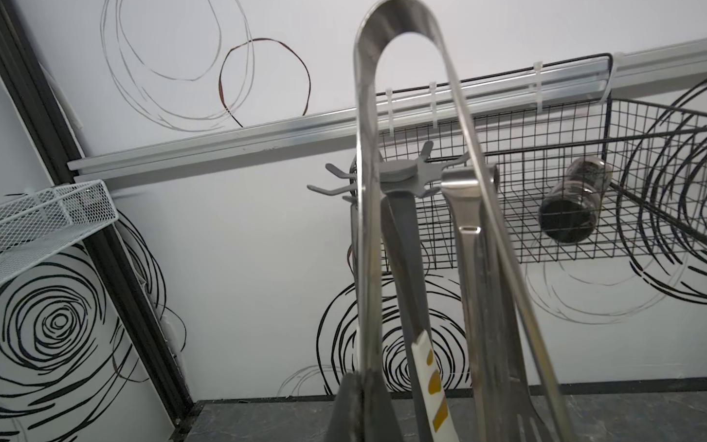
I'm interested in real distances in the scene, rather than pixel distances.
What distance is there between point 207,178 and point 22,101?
233 mm

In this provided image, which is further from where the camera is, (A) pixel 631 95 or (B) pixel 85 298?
(B) pixel 85 298

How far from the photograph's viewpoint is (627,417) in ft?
1.438

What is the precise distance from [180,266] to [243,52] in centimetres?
33.7

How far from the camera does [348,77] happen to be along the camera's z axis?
39.3cm

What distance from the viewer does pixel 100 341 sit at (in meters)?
0.508

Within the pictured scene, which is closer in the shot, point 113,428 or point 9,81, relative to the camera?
point 9,81

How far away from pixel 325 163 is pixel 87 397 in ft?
1.495

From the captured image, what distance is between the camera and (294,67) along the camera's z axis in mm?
396

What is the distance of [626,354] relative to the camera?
1.606 feet

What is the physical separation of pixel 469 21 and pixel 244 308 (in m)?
0.509

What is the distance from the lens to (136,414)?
55.4cm

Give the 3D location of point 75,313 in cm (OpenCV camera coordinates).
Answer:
(-39.0, 11.9, 47.7)

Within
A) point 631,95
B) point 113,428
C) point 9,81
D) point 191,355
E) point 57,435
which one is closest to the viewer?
point 631,95

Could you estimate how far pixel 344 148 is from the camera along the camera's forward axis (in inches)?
16.94

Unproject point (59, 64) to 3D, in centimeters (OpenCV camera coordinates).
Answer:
(-38.8, -19.6, 42.9)

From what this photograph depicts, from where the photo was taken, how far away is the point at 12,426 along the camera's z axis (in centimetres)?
40.0

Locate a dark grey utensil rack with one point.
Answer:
(403, 177)
